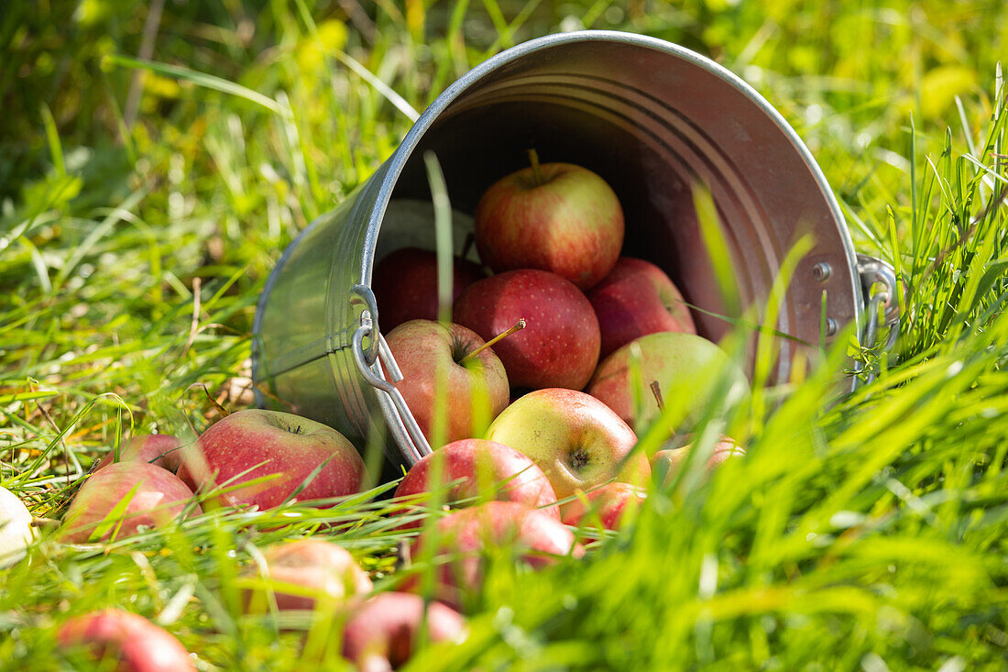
depth margin the point at column 634, row 200 over the bucket rim @ column 618, row 38: 18.6 centimeters.
closer to camera (the point at column 651, row 195 vs the green and red apple @ column 572, row 440): The green and red apple @ column 572, row 440.
line length the bucket handle @ column 378, row 375 to the bucket rim @ column 618, row 38: 19.2 centimeters.
the bucket handle @ column 378, row 375 depth from viewpoint: 55.5 centimeters.
